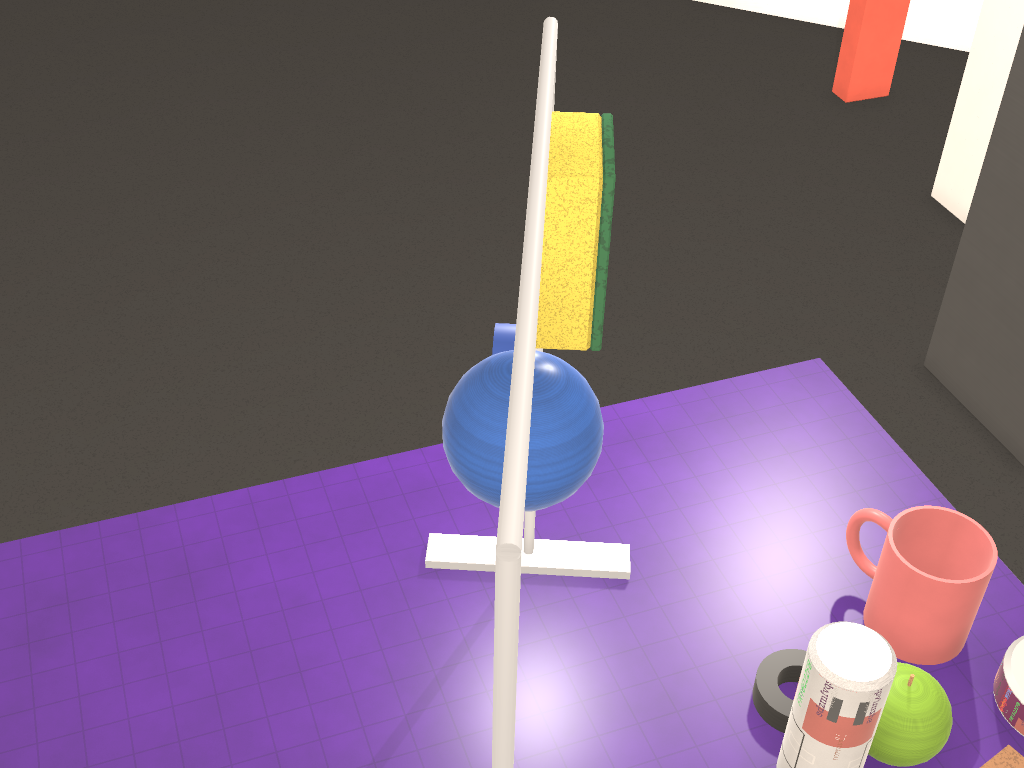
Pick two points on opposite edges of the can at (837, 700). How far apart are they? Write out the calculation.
True size ≈ 5.2 cm
Edges: (796, 690), (881, 712)
Size in pixels = √((881 − 796)² + (712 − 690)²) = 88 px
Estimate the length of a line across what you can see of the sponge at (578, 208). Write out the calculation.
True size ≈ 12.6 cm
Edges: (569, 349), (585, 113)
Size in pixels = √((585 − 569)² + (349 − 113)²) = 237 px
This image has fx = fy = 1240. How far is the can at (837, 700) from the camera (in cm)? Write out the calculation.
Distance = focal length × true size ÷ size in pixels = 1240 × 5.2 ÷ 88 = 73.3 cm
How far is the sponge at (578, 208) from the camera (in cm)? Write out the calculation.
Distance = focal length × true size ÷ size in pixels = 1240 × 12.6 ÷ 237 = 65.9 cm
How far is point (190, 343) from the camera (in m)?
2.397
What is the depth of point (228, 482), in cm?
210.1
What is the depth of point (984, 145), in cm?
267.6
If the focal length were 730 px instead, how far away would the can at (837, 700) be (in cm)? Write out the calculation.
Distance = focal length × true size ÷ size in pixels = 730 × 5.2 ÷ 88 = 43.1 cm
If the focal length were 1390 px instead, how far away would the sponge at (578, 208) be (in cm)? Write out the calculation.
Distance = focal length × true size ÷ size in pixels = 1390 × 12.6 ÷ 237 = 73.9 cm
